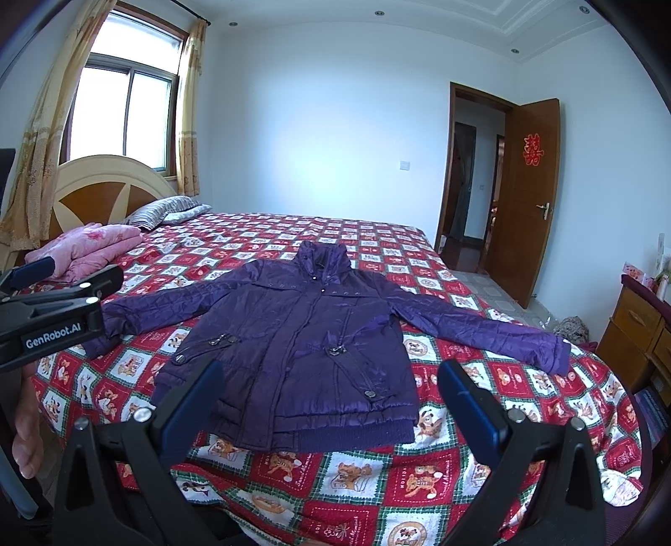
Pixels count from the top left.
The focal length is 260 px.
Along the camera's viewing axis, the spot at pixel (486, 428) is 3 inches out.
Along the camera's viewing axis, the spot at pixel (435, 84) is 70 inches out.
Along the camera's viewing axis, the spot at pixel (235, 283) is 24 inches out.
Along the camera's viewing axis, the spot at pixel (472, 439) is 3 inches out.
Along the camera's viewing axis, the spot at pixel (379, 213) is 96 inches out.
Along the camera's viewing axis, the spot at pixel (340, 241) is 45 inches out.
